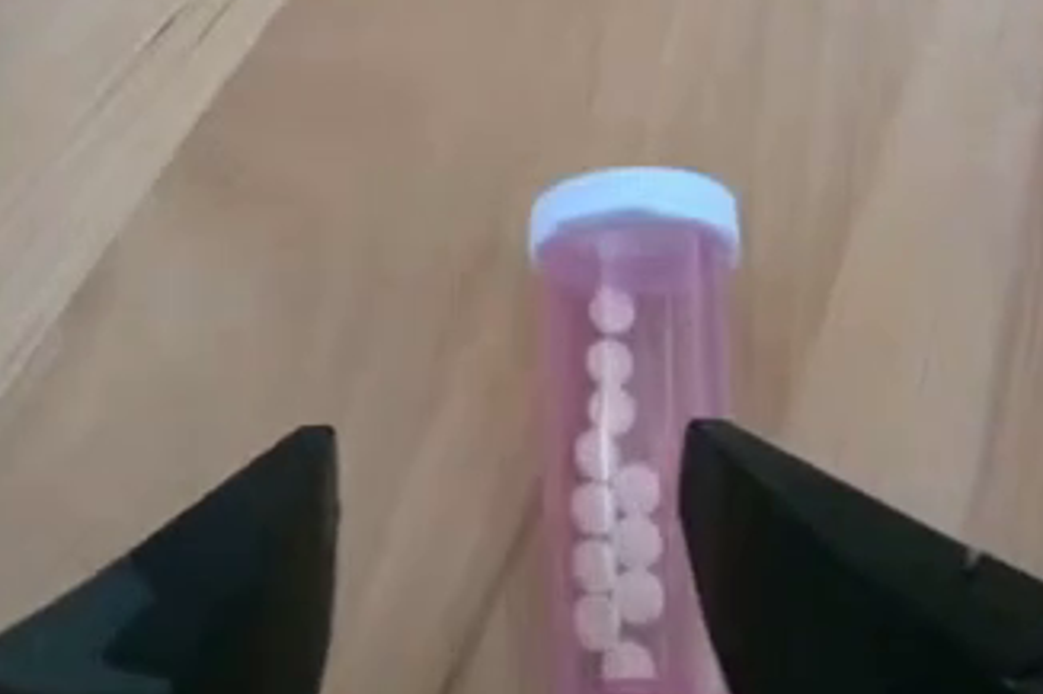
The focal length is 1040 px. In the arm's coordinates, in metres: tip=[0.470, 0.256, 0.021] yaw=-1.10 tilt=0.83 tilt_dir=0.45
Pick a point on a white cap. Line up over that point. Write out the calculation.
White cap: pixel (635, 209)
Where the gripper would land: (484, 521)
Error right in the picture: about 0.017 m
Error up in the picture: about 0.031 m
Picture right, in the arm's axes = (cos(yaw), sin(yaw)) = (cos(-1.10), sin(-1.10)) = (0.454, -0.891)
Picture up, in the arm's axes = (-sin(yaw), cos(yaw)) = (0.891, 0.454)
Move = error right * picture right + error up * picture up = 0.017 * (0.454, -0.891) + 0.031 * (0.891, 0.454) = (0.035, -0.001) m
Target = tip + move = (0.470, 0.256) + (0.035, -0.001) = (0.505, 0.255) m
Length of the move = sqrt(0.035^2 + (-0.001)^2) = 0.035 m
Lined up already (within 0.02 m)? 0.035 >= 0.02, so no
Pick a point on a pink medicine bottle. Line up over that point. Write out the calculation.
Pink medicine bottle: pixel (635, 490)
Where the gripper would land: (484, 521)
Error right in the picture: about 0.018 m
Error up in the picture: about 0.002 m
Picture right, in the arm's axes = (cos(yaw), sin(yaw)) = (cos(-1.10), sin(-1.10)) = (0.454, -0.891)
Picture up, in the arm's axes = (-sin(yaw), cos(yaw)) = (0.891, 0.454)
Move = error right * picture right + error up * picture up = 0.018 * (0.454, -0.891) + 0.002 * (0.891, 0.454) = (0.010, -0.015) m
Target = tip + move = (0.470, 0.256) + (0.010, -0.015) = (0.480, 0.241) m
Length of the move = sqrt(0.010^2 + (-0.015)^2) = 0.018 m
Lined up already (within 0.02 m)? 0.018 < 0.02, so yes
